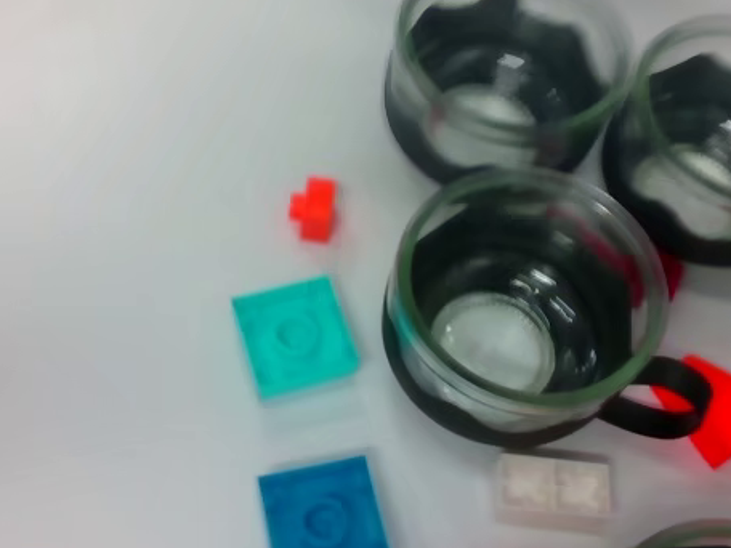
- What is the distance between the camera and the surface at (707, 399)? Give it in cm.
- ~27.5 centimeters
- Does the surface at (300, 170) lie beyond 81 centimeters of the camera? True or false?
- false
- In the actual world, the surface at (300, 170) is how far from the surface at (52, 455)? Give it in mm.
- ~125 millimeters
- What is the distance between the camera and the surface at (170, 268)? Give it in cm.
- ~31.2 centimeters
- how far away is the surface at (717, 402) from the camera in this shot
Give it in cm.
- ~29.3 centimeters
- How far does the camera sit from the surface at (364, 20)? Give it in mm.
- ~371 millimeters
